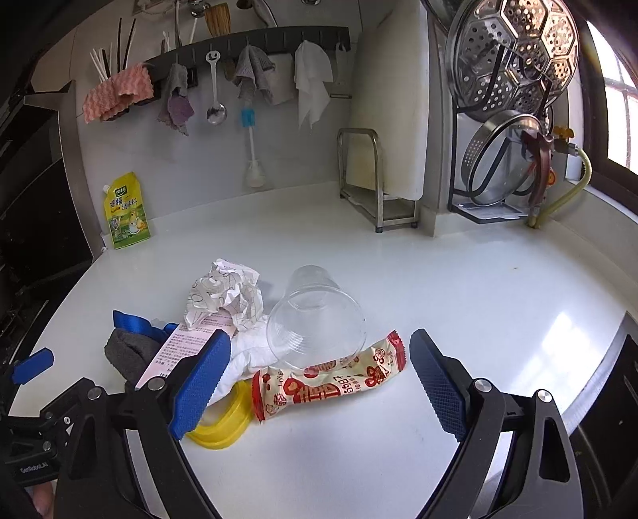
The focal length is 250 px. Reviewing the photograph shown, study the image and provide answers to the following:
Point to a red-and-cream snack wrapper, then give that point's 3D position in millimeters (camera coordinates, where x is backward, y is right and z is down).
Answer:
[330, 383], at (-157, 7, 76)

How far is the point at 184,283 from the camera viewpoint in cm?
32.0

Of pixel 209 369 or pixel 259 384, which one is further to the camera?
pixel 259 384

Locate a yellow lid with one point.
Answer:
[223,422]

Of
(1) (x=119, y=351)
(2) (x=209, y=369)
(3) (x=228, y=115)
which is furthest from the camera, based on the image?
(3) (x=228, y=115)

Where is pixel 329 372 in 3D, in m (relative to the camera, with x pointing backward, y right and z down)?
(-0.174, 0.007, 0.075)

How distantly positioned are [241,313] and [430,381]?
0.155m

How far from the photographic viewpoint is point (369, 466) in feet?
0.401

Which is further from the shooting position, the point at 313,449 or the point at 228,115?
the point at 228,115

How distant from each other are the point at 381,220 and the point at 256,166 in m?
0.310

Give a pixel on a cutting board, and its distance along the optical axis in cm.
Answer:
(395, 119), 28.6 cm

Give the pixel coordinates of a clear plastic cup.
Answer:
(315,315)

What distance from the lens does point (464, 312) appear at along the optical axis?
0.757ft

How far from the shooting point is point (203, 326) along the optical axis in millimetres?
190

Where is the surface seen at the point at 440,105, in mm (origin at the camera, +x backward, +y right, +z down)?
(-273, 180, -252)

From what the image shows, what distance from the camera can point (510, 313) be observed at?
8.49 inches

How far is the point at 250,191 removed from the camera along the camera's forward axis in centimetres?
53.8

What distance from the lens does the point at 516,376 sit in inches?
6.03

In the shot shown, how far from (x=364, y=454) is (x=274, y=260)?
0.918ft

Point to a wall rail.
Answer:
[246,40]

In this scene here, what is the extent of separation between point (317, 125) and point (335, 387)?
20.53 inches

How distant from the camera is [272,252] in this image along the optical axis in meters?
0.374
